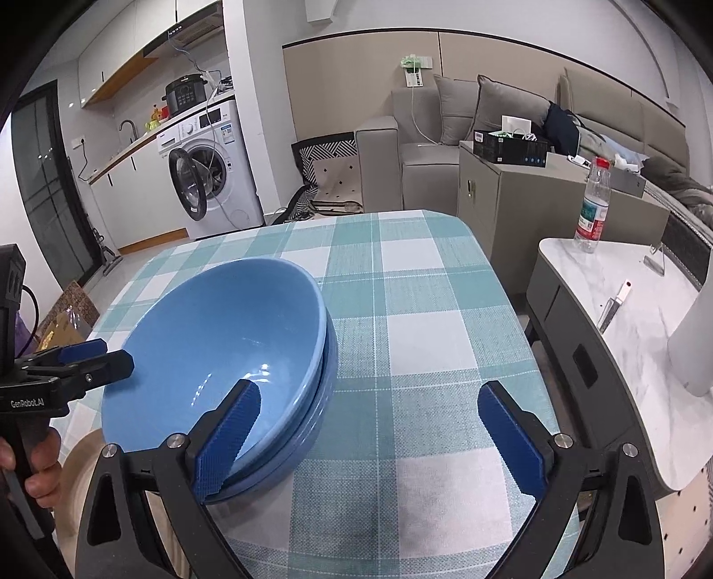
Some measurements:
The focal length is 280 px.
Is the point at [476, 89] more distant from the camera than 55 centimetres? (yes/no) Yes.
Check which of the point at [371, 516] and the point at [248, 363] is farther from the camera. The point at [248, 363].
Kindly provide the distance between the point at [158, 328] and the point at [300, 494]. A rough figure will do. Spell it out. Seventeen centimetres.
Find which of the point at [300, 494] and the point at [354, 209] lies farther from the camera. The point at [354, 209].
How long would a straight line from the point at [371, 516] to the point at [194, 405] be? A rough figure will do. Spell it out. Sixteen centimetres.
From the point at [248, 363], how far is the point at [476, 89]? A rough figure will do. Spell it out. One hundred seventy-one centimetres.
